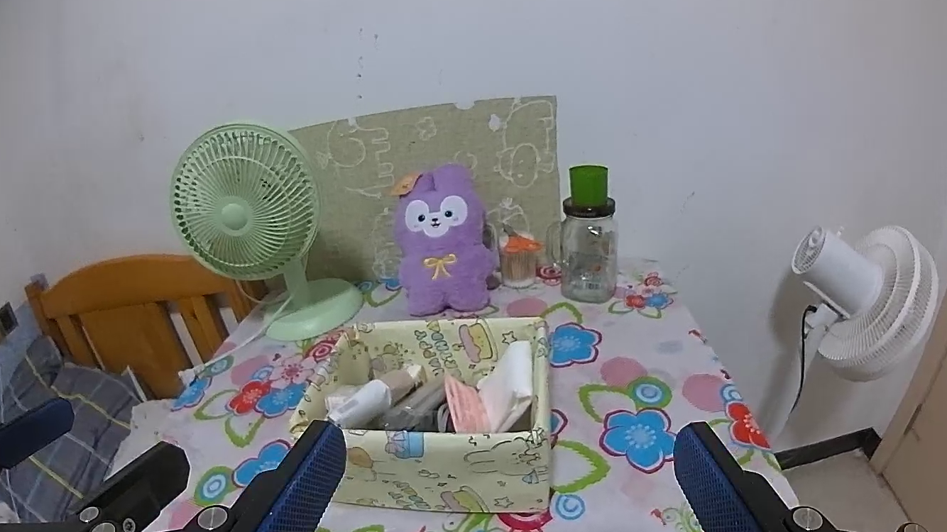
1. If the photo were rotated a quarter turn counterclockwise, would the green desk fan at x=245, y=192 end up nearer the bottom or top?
bottom
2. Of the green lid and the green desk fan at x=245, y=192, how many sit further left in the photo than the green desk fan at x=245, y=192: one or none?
none
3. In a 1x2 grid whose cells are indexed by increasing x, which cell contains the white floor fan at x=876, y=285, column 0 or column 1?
column 1
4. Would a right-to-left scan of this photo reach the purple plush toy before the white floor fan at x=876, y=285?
no
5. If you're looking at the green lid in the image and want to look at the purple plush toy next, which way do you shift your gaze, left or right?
left
